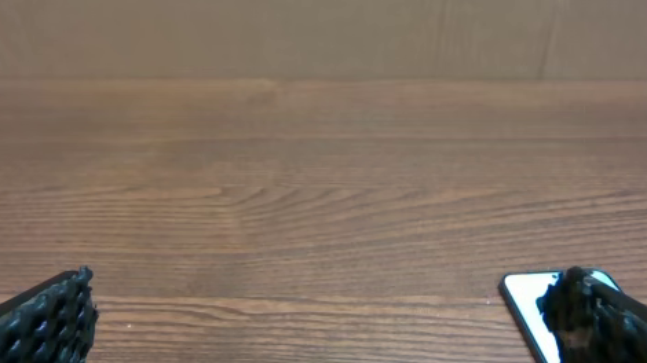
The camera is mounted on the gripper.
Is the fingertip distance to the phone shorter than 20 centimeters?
No
